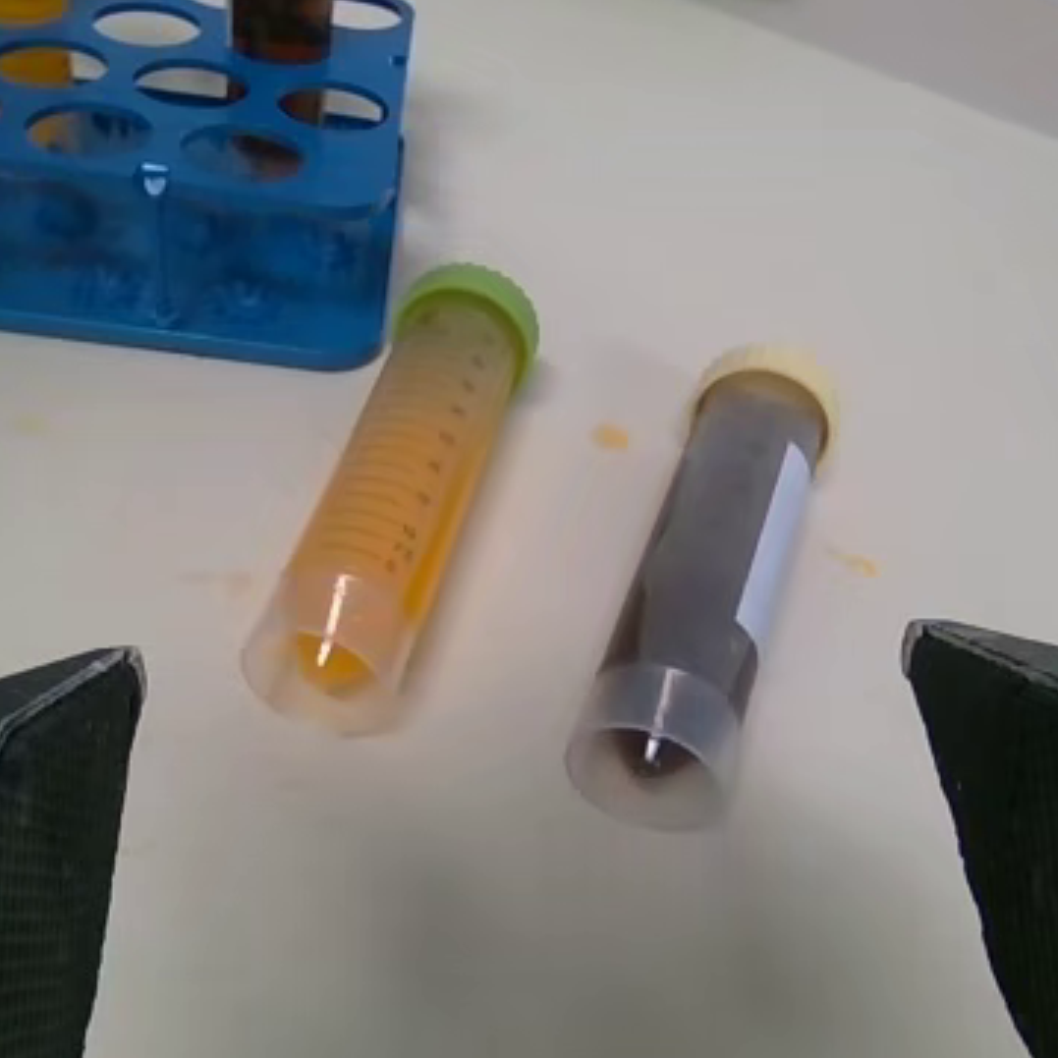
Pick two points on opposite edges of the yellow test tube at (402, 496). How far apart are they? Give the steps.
Real size ~ 2.6 cm
Endpoints: (336, 471), (462, 520)
Apparent size = sqrt((462 - 336)**2 + (520 - 471)**2) = 135 px
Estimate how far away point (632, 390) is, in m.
0.284
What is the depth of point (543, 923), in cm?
18.4
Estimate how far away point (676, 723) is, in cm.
19.1
